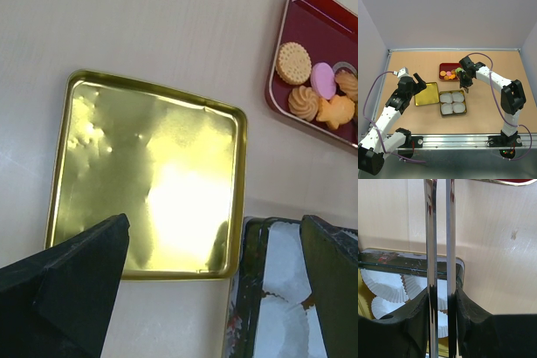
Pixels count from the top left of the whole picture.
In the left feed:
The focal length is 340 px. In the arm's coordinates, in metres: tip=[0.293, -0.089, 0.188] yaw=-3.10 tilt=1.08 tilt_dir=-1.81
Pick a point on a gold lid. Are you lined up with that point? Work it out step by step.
Gold lid: at (147, 188)
Where the gripper would land if it went straight down: (131, 225)
Gap right in the image ≈ 0.012 m
Gap up in the image ≈ 0.033 m
Image right, in the arm's axes = (cos(yaw), sin(yaw)) = (cos(-3.10), sin(-3.10)) = (-0.999, -0.042)
Image up, in the arm's axes = (-sin(yaw), cos(yaw)) = (0.042, -0.999)
Move = gap right * image right + gap up * image up = 0.012 * (-0.999, -0.042) + 0.033 * (0.042, -0.999) = (-0.011, -0.033) m
New position = tip + move = (0.293, -0.089) + (-0.011, -0.033) = (0.282, -0.122) m
Length of the move = sqrt((-0.011)^2 + (-0.033)^2) = 0.035 m
Lined up (within 0.02 m)? 0.035 >= 0.02, so no
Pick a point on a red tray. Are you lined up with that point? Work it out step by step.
Red tray: at (296, 5)
Where the gripper would land if it went straight down: (131, 225)
Gap right in the image ≈ 0.183 m
Gap up in the image ≈ 0.262 m
Image right, in the arm's axes = (cos(yaw), sin(yaw)) = (cos(-3.10), sin(-3.10)) = (-0.999, -0.042)
Image up, in the arm's axes = (-sin(yaw), cos(yaw)) = (0.042, -0.999)
Move = gap right * image right + gap up * image up = 0.183 * (-0.999, -0.042) + 0.262 * (0.042, -0.999) = (-0.172, -0.269) m
New position = tip + move = (0.293, -0.089) + (-0.172, -0.269) = (0.121, -0.358) m
Length of the move = sqrt((-0.172)^2 + (-0.269)^2) = 0.319 m
Lined up (within 0.02 m)? 0.319 >= 0.02, so no
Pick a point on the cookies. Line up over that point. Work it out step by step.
Cookies: at (323, 79)
Where the gripper would land if it went straight down: (131, 225)
Gap right in the image ≈ 0.213 m
Gap up in the image ≈ 0.170 m
Image right, in the arm's axes = (cos(yaw), sin(yaw)) = (cos(-3.10), sin(-3.10)) = (-0.999, -0.042)
Image up, in the arm's axes = (-sin(yaw), cos(yaw)) = (0.042, -0.999)
Move = gap right * image right + gap up * image up = 0.213 * (-0.999, -0.042) + 0.170 * (0.042, -0.999) = (-0.206, -0.179) m
New position = tip + move = (0.293, -0.089) + (-0.206, -0.179) = (0.087, -0.268) m
Length of the move = sqrt((-0.206)^2 + (-0.179)^2) = 0.273 m
Lined up to begin with (within 0.02 m)? 0.273 >= 0.02, so no
